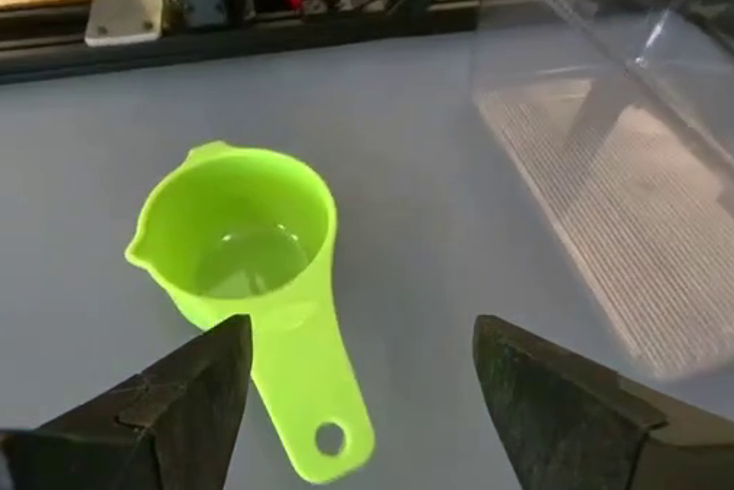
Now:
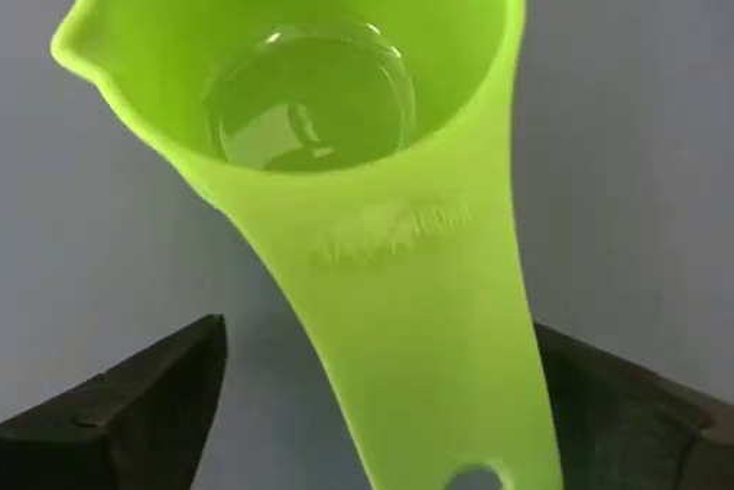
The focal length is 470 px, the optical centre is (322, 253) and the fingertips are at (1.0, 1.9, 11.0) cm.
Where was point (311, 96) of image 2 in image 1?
[258, 262]
